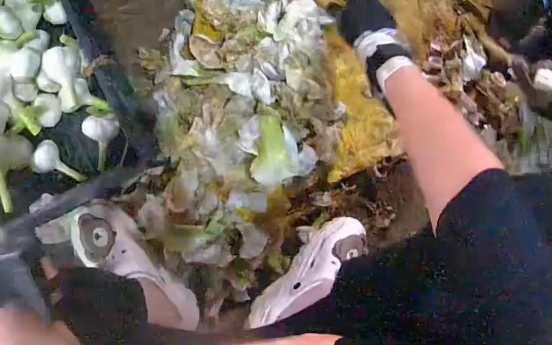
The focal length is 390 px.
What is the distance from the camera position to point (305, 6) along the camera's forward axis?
615 millimetres

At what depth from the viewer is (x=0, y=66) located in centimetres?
41.9

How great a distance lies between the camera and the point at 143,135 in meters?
0.571

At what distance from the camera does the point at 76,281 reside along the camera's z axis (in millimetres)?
444

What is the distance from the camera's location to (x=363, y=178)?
722 millimetres

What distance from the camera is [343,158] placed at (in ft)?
2.252

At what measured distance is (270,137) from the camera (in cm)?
55.2

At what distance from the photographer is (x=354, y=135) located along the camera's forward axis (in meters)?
0.690

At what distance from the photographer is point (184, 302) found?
58.9 centimetres
